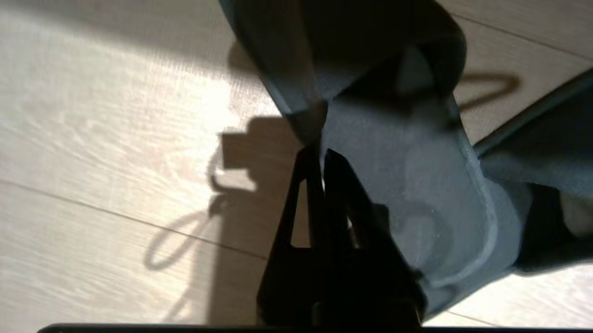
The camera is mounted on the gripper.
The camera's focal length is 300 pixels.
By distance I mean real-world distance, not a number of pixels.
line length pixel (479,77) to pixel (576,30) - 0.059 meters
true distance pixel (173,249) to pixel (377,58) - 0.189 meters
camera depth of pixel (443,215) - 0.188 meters
